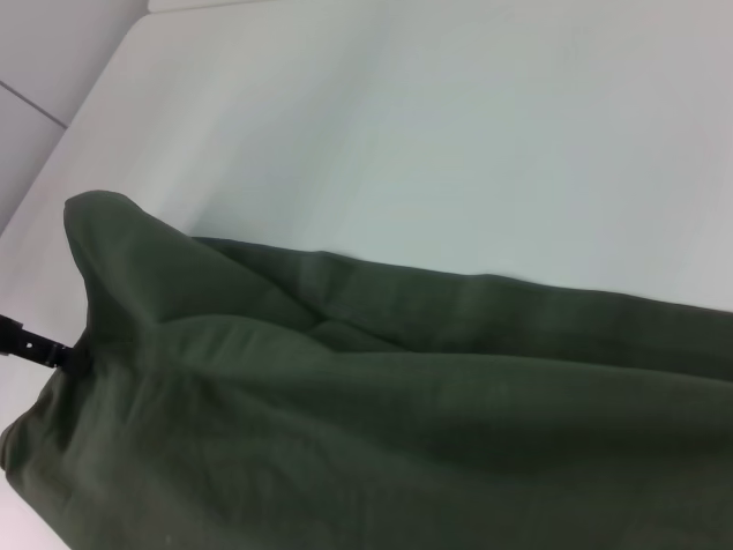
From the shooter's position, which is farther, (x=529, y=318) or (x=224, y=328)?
(x=224, y=328)

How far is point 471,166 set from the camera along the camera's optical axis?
1.305 ft

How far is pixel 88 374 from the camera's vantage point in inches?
20.40

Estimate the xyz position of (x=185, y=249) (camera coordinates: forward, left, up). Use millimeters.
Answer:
(459, 118, 17)

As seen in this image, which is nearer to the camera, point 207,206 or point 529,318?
point 529,318

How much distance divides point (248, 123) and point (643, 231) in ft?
1.137

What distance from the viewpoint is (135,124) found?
697 millimetres

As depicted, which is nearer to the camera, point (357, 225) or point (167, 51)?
point (357, 225)

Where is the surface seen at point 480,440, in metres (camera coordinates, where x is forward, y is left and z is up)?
(0.312, -0.051, -0.074)

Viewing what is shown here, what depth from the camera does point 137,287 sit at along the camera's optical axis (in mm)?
453

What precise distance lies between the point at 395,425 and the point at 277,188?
223 millimetres

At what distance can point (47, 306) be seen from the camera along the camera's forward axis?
63.7 cm

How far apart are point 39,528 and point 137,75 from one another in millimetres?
461

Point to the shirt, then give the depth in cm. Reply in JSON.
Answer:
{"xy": [379, 415], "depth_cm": 34.8}

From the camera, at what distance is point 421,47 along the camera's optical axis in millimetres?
474

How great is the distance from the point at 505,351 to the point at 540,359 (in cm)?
2.3

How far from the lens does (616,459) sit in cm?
28.0

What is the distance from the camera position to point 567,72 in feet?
1.271
